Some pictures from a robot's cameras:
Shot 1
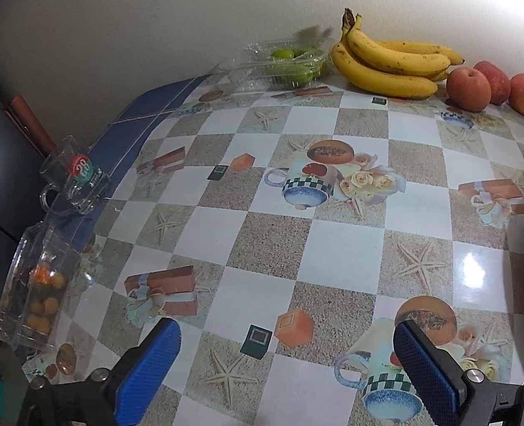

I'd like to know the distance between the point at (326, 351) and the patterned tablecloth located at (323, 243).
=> about 9 centimetres
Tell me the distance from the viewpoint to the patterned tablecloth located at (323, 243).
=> about 22 centimetres
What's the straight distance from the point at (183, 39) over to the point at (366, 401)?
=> about 72 centimetres
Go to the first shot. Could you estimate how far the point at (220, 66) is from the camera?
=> about 42 centimetres
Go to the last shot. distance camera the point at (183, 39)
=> about 50 centimetres
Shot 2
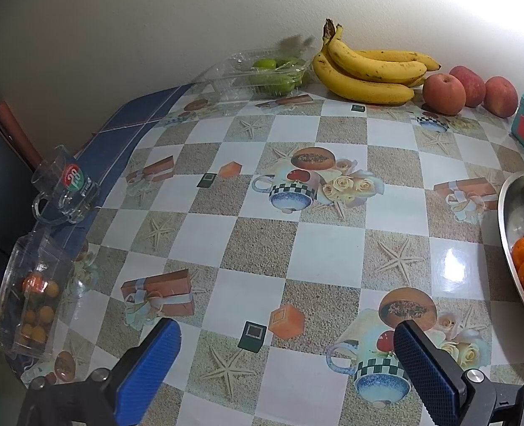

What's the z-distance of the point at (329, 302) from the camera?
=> about 20 centimetres
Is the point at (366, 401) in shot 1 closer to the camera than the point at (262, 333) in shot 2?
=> yep
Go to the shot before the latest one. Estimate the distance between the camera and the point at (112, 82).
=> about 65 centimetres
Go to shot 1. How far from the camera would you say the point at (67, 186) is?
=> about 33 centimetres
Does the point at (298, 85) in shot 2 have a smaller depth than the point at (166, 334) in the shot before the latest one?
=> nope
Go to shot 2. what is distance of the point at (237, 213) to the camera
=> about 29 centimetres
